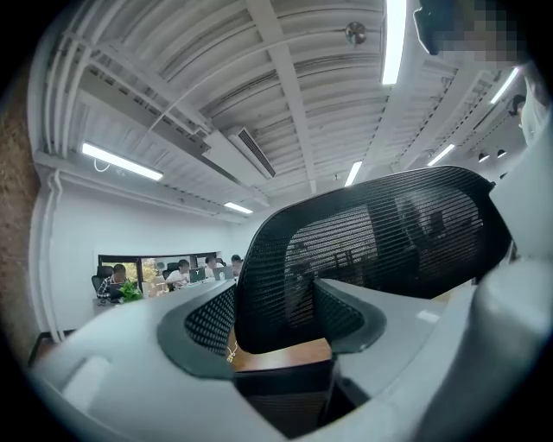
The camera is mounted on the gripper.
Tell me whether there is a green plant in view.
Yes, there is one on the left.

Find the distance between the spot at pixel (168, 179) and the camera. Use meters. Return JSON.
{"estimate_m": 2.40}

Find the real distance, not the image one, between the spot at pixel (224, 198) and the spot at pixel (327, 174). Use meters. Return JSON.
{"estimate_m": 3.22}

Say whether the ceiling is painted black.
No, it is white.

Estimate how far from the lens the point at pixel (257, 152) is. Use meters. Return JSON.
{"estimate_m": 1.98}

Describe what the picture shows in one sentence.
A fisheye view of a bright office with a black mesh chair in the foreground, people seated in the background, and a white ceiling with long lights.

How far apart, point to point, are the spot at pixel (193, 152) and the point at pixel (257, 152)? Use meters. Return JSON.
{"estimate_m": 1.01}

